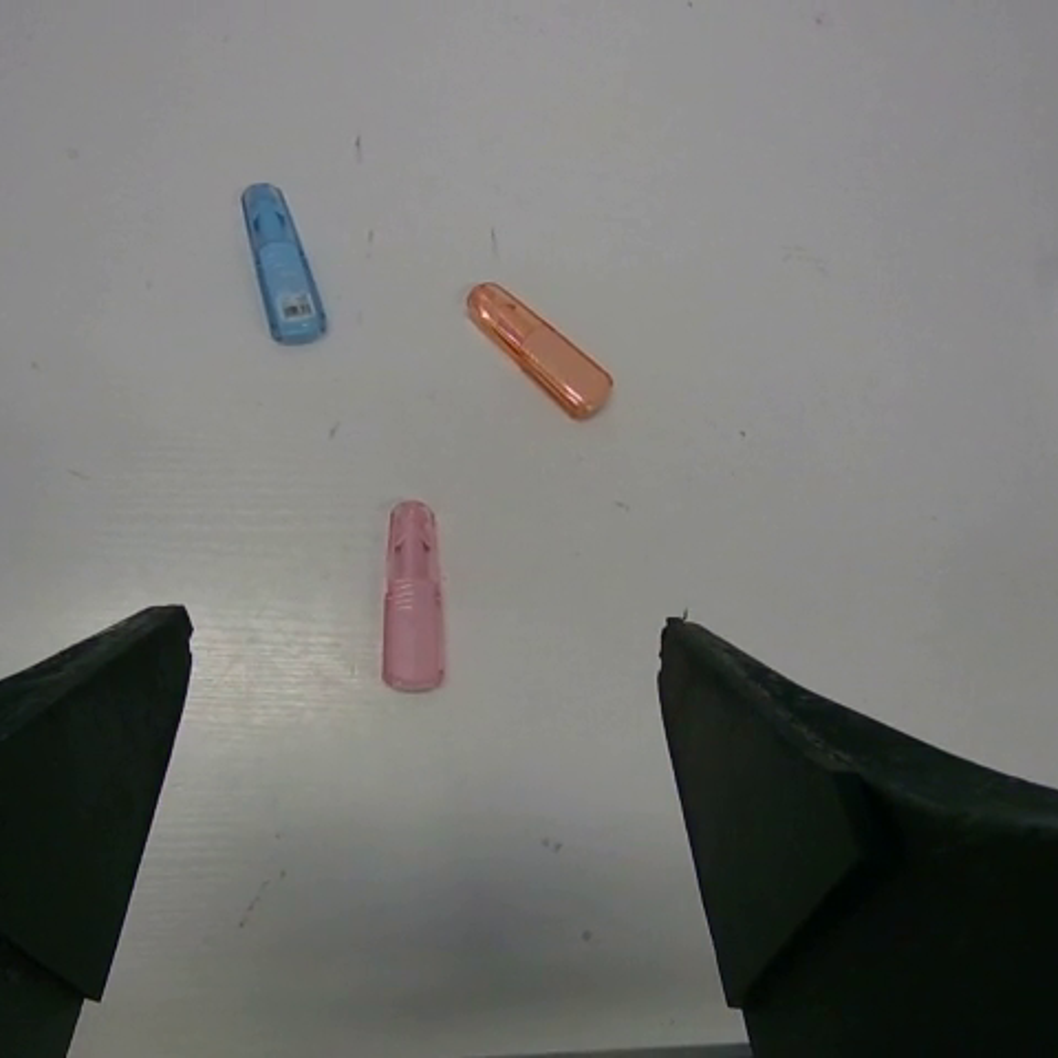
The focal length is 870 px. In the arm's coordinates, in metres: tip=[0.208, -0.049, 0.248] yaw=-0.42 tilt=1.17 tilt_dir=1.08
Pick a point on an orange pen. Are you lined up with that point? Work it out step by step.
Orange pen: pixel (574, 380)
Spot straight below the gripper: (356, 724)
Error right in the image ≈ 0.098 m
Error up in the image ≈ 0.164 m
Image right, in the arm's axes = (cos(yaw), sin(yaw)) = (cos(-0.42), sin(-0.42)) = (0.913, -0.408)
Image up, in the arm's axes = (-sin(yaw), cos(yaw)) = (0.408, 0.913)
Move = error right × image right + error up × image up = 0.098 × (0.913, -0.408) + 0.164 × (0.408, 0.913) = (0.156, 0.110) m
Goal = tip + move = (0.208, -0.049) + (0.156, 0.110) = (0.364, 0.061) m
Length of the move = √(0.156² + 0.110²) = 0.191 m
Lined up (within 0.02 m)? 0.191 ≥ 0.02, so no
